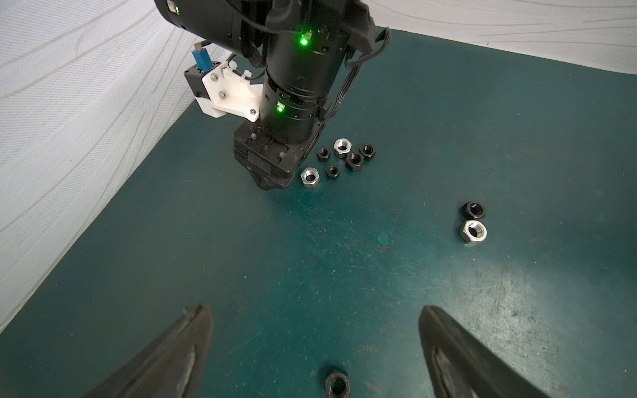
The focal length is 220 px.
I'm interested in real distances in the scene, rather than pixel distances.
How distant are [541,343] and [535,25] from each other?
44.8cm

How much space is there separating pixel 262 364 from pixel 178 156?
295 mm

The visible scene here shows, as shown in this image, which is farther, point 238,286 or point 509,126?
point 509,126

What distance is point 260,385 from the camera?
0.741 feet

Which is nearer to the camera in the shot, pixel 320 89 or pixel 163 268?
pixel 320 89

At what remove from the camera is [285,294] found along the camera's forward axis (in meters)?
0.26

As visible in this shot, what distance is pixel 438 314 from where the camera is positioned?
0.09 m

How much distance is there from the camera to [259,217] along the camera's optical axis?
0.30 m

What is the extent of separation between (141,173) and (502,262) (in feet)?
1.63

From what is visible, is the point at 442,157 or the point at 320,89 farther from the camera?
the point at 442,157

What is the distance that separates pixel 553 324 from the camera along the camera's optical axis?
0.23 meters

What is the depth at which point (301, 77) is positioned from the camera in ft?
0.55

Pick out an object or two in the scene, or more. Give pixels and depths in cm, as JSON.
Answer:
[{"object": "lone nut", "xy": [336, 385], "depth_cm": 22.0}]

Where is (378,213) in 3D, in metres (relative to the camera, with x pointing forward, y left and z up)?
(0.285, -0.081, -0.025)

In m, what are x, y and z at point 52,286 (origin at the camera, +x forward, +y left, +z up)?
(0.284, 0.335, -0.112)

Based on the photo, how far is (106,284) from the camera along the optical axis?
0.28m

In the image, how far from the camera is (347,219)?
28.6cm

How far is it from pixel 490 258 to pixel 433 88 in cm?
24.9
